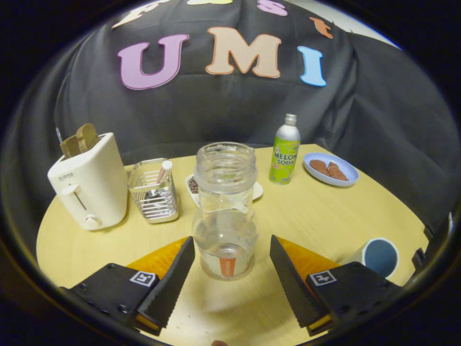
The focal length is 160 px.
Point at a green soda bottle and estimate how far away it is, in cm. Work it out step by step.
Pixel: (285, 151)
Edge pixels: (273, 147), (298, 151)
Span in pixels = √((298 - 273)² + (151 - 147)²) = 25 px
True span ≈ 5.8 cm
Distance = focal length · true span / span in pixels = 160 · 5.8 / 25 = 37.1 cm
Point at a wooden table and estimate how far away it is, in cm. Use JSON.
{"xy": [325, 216], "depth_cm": 27.8}
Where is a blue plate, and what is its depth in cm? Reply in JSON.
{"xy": [331, 169], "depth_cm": 42.8}
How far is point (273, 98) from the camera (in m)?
0.58
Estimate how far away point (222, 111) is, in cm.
56.0
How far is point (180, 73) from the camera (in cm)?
42.3
